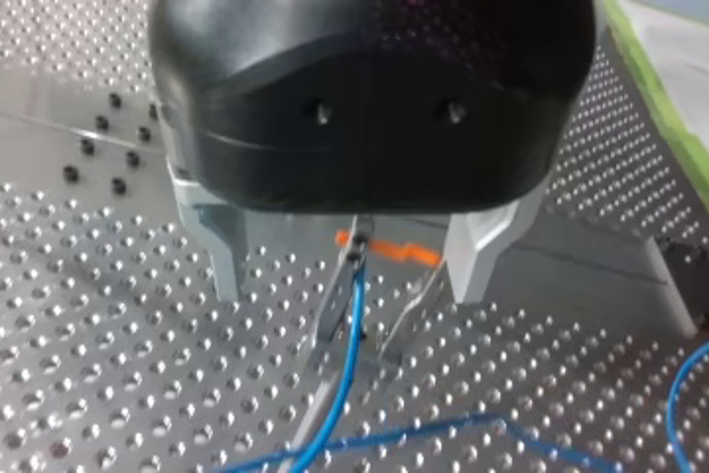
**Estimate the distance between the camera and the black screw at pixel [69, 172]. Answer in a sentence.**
Looking through the camera, the black screw at pixel [69, 172] is about 15.2 inches away.

